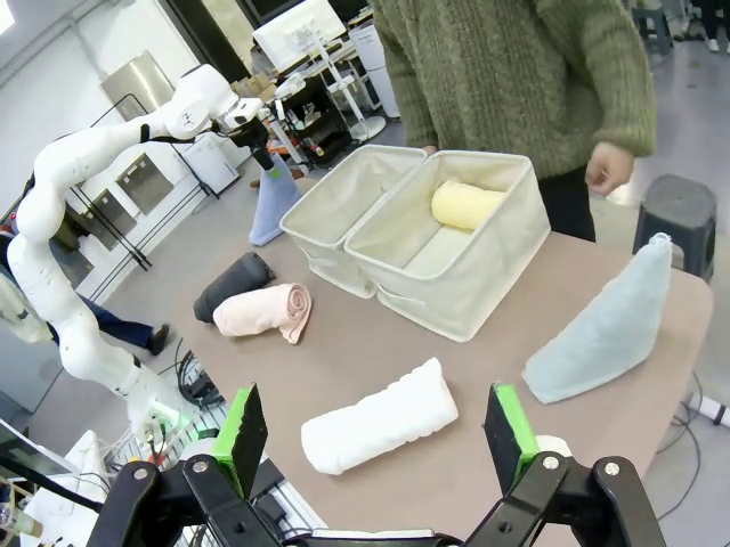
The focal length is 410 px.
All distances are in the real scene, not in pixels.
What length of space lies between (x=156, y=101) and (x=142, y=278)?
187.1 centimetres

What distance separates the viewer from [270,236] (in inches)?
42.87

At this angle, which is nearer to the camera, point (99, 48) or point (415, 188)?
point (415, 188)

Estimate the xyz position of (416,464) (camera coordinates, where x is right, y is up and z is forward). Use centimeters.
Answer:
(6.8, -24.5, 52.0)

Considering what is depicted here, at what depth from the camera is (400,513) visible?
0.48 m

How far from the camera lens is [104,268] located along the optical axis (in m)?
3.72

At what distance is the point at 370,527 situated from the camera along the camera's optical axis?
1.584 ft

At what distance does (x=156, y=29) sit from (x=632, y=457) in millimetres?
4929

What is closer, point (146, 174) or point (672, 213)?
point (672, 213)

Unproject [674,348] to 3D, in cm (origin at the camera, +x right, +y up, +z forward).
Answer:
(41.2, -8.8, 44.0)

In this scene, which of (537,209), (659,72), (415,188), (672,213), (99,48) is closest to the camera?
(537,209)

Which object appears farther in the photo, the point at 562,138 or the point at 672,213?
the point at 672,213

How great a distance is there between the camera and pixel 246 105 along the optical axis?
2.832 ft

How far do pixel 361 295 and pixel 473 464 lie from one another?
39.1cm

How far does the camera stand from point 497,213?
0.56 metres

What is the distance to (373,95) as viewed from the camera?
3.56 meters

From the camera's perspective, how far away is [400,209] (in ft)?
2.40

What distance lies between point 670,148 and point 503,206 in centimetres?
203.5

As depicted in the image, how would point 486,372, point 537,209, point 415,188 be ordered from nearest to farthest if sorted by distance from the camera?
point 486,372
point 537,209
point 415,188

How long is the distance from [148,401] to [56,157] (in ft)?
2.08

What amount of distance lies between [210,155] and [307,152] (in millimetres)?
1382

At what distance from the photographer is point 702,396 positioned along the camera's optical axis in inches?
41.27

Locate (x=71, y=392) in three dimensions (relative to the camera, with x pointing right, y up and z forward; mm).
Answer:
(-2688, -1006, 3007)
